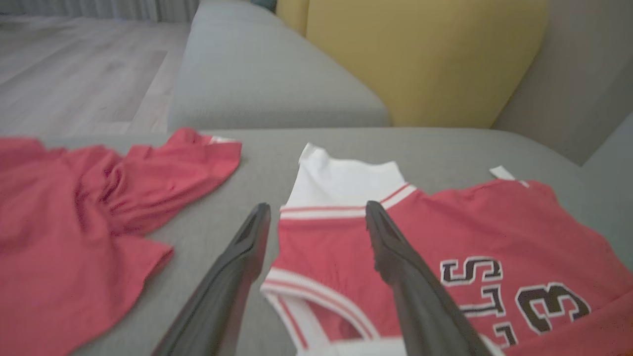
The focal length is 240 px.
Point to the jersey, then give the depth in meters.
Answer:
(474, 232), 0.250 meters

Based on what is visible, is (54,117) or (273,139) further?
(54,117)

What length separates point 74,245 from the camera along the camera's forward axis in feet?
0.540

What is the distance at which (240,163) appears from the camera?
0.302m

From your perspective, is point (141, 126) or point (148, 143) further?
point (141, 126)

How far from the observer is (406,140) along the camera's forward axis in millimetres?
422

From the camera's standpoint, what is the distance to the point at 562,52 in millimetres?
571

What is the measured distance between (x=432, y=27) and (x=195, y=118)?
1.909 feet

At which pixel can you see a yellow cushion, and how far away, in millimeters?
(420, 60), 600 millimeters

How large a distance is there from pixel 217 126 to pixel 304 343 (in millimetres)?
465

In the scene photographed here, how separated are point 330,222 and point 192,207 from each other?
0.445 feet

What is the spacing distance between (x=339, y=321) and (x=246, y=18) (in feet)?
5.429

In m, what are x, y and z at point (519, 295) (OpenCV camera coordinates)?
(0.183, 0.096, 0.210)

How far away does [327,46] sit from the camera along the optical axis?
1111mm

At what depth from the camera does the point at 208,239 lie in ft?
0.698

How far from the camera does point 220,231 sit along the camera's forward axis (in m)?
0.221

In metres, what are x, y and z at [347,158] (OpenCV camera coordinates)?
(0.043, -0.043, 0.342)

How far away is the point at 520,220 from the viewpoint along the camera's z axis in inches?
10.62

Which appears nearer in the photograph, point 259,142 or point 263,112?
point 259,142
